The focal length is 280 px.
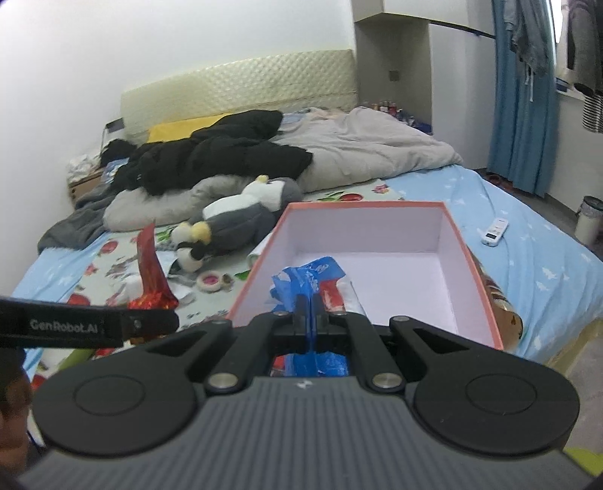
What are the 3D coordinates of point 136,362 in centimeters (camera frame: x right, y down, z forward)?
(-4.6, 3.5, 6.0)

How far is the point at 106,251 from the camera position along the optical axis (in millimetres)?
671

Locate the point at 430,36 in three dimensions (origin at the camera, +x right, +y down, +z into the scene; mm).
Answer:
(848, -1352, 1415)

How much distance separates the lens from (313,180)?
82.4 centimetres

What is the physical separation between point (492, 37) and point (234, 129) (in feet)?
7.218

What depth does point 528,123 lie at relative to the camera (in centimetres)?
149.5

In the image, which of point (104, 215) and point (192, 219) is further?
point (104, 215)

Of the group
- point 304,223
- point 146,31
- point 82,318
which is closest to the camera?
point 82,318

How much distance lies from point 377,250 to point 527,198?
205.4cm

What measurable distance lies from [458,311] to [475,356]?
0.370m

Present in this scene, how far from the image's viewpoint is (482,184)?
31.16 inches

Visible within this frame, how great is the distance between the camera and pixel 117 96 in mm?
1621

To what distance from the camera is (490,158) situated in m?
2.009

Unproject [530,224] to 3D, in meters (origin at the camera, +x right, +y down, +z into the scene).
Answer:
(0.606, -0.027, 0.577)

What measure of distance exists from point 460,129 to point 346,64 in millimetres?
1010

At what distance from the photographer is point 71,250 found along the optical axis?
714 millimetres

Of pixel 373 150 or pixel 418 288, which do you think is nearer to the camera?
pixel 418 288

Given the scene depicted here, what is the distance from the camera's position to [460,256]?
0.381 m

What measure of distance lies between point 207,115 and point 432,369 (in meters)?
2.102

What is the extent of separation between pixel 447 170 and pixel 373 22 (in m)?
1.480

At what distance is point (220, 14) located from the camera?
1524mm

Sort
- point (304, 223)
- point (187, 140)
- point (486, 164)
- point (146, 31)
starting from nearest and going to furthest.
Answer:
point (304, 223)
point (187, 140)
point (146, 31)
point (486, 164)
